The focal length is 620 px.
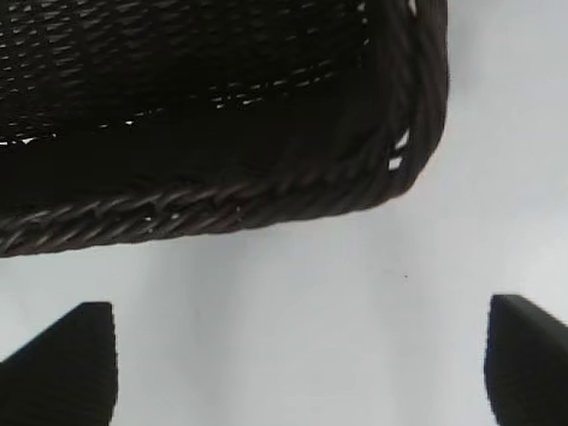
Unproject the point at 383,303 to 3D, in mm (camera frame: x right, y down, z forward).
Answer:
(53, 49, 333)

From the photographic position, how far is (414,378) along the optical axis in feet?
1.100

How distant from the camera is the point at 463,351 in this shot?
32.5 cm

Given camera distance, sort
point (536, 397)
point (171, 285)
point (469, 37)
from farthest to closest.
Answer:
point (171, 285) → point (469, 37) → point (536, 397)

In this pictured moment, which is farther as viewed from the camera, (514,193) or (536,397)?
(514,193)

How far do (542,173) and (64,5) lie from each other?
0.864 ft

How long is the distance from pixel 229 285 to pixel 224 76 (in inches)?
4.67

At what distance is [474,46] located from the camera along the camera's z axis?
0.301 metres

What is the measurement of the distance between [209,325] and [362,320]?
0.292 feet

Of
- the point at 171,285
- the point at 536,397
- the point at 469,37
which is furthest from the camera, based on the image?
the point at 171,285

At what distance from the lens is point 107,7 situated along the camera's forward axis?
1.069 ft

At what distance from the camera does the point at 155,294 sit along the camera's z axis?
0.368 metres

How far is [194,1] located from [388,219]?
15.1 centimetres

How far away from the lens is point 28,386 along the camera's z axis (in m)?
0.088

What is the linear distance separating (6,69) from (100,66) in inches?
2.31

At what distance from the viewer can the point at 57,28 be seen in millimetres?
335

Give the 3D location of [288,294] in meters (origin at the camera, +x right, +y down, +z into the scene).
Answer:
(0.002, 0.045, 0.346)

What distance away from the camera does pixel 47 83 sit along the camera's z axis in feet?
1.115

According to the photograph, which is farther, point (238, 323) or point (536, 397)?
point (238, 323)

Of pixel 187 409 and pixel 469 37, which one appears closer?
pixel 469 37

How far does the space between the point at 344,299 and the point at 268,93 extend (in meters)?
0.119

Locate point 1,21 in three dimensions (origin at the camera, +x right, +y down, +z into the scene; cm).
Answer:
(-15.7, -10.7, 34.3)

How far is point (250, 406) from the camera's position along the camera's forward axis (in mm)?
362
